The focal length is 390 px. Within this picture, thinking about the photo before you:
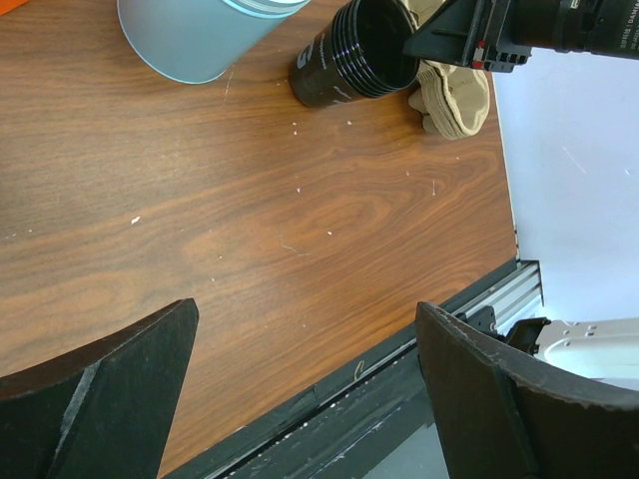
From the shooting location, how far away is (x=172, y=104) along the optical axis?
1.157 ft

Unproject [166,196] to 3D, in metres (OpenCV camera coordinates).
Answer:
(-0.144, -0.042, 0.350)

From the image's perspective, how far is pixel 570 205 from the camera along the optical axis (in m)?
0.718

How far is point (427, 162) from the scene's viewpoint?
1.907 feet

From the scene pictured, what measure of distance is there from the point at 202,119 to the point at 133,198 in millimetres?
100

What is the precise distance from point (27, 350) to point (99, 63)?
233 mm

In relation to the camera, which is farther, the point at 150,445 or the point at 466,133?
the point at 466,133

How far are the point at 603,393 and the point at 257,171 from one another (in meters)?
0.375

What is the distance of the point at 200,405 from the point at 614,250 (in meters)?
0.723

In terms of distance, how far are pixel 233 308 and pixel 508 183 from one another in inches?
24.93

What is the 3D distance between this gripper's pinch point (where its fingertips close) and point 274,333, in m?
0.284

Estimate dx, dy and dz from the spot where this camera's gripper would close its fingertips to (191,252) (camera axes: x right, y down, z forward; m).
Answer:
(-0.118, -0.015, 0.216)

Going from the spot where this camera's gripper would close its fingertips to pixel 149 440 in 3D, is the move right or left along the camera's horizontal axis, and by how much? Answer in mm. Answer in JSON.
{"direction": "left", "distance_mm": 41}

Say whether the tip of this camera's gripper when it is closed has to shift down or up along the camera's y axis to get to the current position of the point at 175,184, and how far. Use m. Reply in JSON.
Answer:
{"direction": "up", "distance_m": 0.078}

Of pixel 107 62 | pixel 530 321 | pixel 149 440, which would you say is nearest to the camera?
pixel 149 440

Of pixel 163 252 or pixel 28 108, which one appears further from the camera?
pixel 163 252

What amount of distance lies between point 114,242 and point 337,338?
271mm

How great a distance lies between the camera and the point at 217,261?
38.0 cm

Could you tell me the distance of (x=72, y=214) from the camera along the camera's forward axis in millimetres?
306

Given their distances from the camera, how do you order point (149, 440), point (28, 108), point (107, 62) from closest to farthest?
point (149, 440), point (28, 108), point (107, 62)

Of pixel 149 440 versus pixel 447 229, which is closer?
pixel 149 440

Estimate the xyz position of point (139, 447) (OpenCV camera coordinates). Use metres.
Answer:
(-0.049, 0.054, 0.101)

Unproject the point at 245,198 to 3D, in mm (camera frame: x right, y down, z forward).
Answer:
(-83, -46, 398)

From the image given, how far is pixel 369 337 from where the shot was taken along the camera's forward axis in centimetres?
50.8

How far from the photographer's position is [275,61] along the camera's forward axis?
419 mm

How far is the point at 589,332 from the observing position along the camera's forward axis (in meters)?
0.452

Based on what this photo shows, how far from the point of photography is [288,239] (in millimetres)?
430
